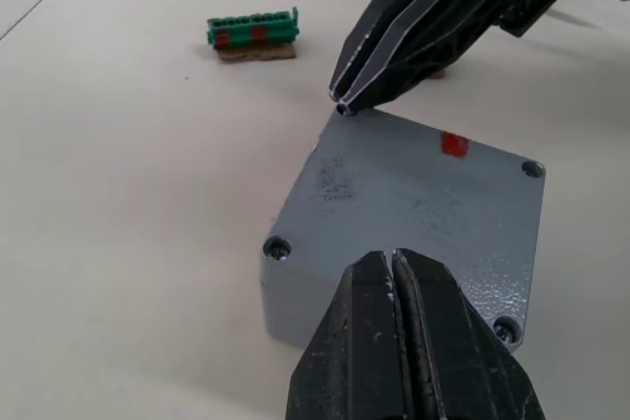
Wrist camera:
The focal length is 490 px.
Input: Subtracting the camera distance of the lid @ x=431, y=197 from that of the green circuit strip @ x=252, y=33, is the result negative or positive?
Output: positive
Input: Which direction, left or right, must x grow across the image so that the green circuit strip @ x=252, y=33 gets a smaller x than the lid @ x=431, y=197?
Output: right
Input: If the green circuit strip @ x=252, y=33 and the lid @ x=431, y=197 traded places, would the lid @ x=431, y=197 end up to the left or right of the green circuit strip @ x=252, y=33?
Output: left
